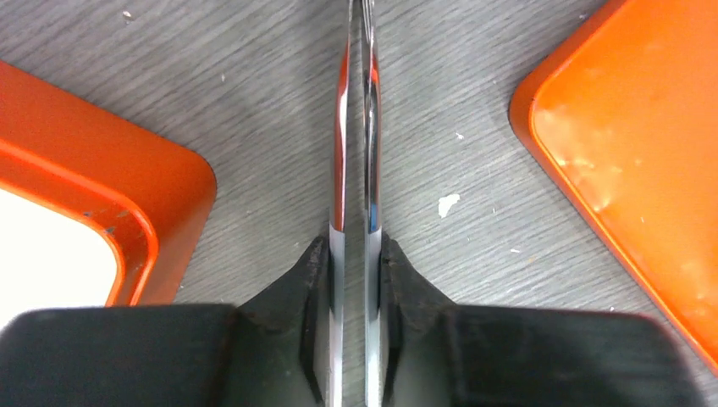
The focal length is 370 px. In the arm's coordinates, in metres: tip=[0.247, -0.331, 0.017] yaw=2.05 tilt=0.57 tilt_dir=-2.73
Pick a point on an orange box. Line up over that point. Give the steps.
Orange box: at (125, 186)
Going straight down, the gripper lands at: (352, 248)
Error right in the image ≈ -0.061 m
Error up in the image ≈ 0.039 m
Image right, in the arm's axes = (cos(yaw), sin(yaw)) = (cos(2.05), sin(2.05)) = (-0.461, 0.887)
Image up, in the arm's axes = (-sin(yaw), cos(yaw)) = (-0.887, -0.461)
Move = error right × image right + error up × image up = -0.061 × (-0.461, 0.887) + 0.039 × (-0.887, -0.461) = (-0.006, -0.072) m
Goal = tip + move = (0.247, -0.331) + (-0.006, -0.072) = (0.241, -0.403) m
Distance to move = √((-0.006)² + (-0.072)²) = 0.072 m
Lined up before moving (within 0.02 m)? 0.072 ≥ 0.02, so no
